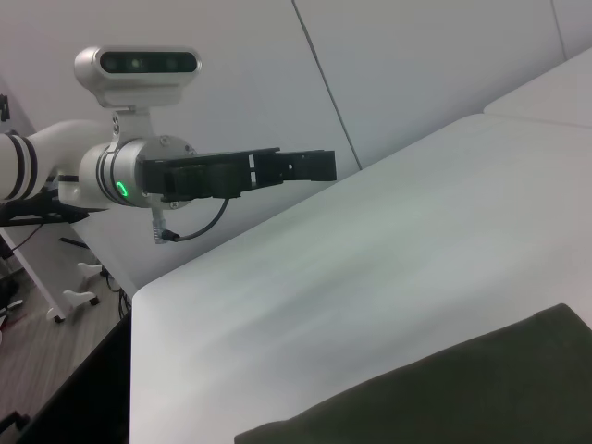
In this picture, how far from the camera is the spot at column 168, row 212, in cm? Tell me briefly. The spot at column 168, row 212 sits about 83.8 cm away.
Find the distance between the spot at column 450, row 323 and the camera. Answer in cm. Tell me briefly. The depth is 44.4 cm.
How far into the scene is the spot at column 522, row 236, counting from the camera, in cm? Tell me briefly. Around 51.1 cm.
